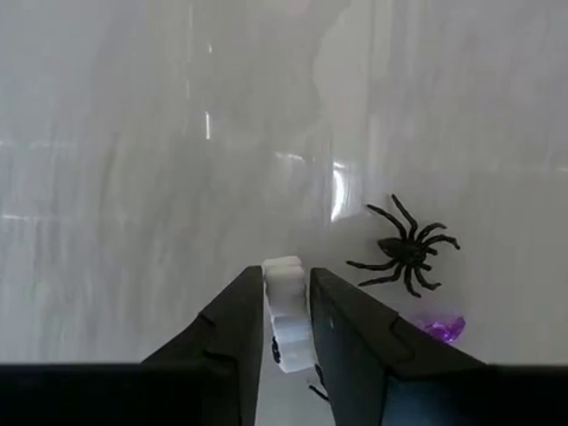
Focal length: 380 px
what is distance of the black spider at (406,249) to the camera ~12.3 centimeters.
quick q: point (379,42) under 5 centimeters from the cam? No.
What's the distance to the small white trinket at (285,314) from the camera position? ~11.5 centimeters.
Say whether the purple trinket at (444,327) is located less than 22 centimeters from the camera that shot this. Yes.
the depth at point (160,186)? ~11.2 centimeters.
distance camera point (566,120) ~13.0 centimeters.
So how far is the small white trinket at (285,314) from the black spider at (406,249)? ~4.3 centimeters.
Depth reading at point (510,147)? ~12.8 centimeters.
